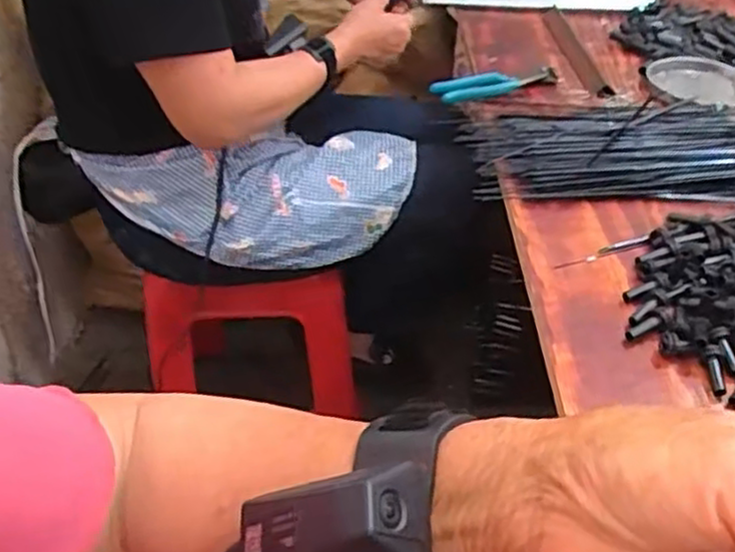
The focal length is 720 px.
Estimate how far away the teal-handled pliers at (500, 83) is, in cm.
87.8
